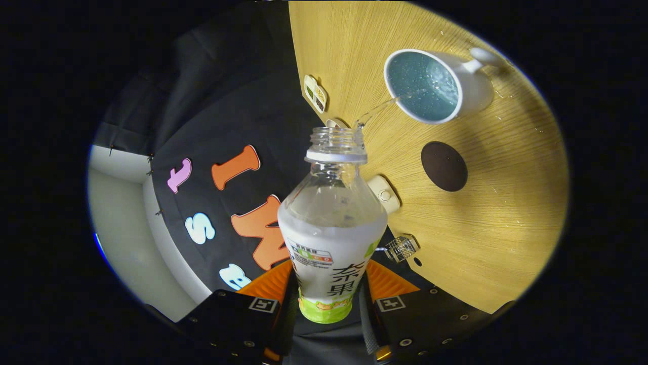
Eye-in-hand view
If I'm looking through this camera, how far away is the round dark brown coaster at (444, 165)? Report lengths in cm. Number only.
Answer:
24.2
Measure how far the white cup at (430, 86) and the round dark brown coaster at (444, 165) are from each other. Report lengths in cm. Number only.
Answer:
16.8
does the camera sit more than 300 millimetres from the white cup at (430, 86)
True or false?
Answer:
False.
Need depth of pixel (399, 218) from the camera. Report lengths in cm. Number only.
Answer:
49.5
